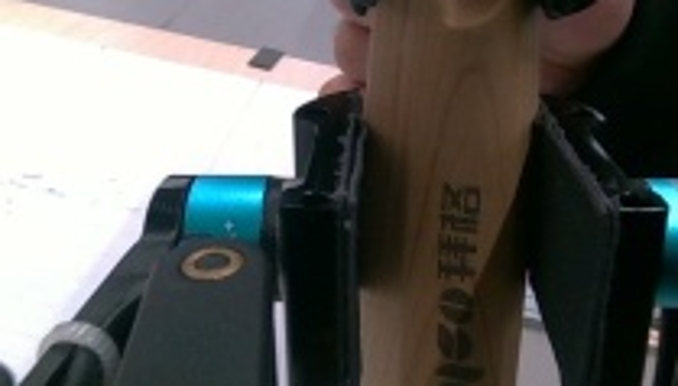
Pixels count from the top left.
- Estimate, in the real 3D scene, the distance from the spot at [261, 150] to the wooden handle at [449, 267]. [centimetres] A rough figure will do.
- Approximately 39 cm.
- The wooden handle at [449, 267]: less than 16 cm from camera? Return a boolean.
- true
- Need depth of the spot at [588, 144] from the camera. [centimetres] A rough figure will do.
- 8 cm, roughly.
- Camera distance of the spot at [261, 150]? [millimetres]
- Maybe 469 mm.
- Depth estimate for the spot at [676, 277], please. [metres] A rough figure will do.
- 0.08 m from the camera.
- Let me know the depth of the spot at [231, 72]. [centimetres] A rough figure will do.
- It's about 59 cm away.
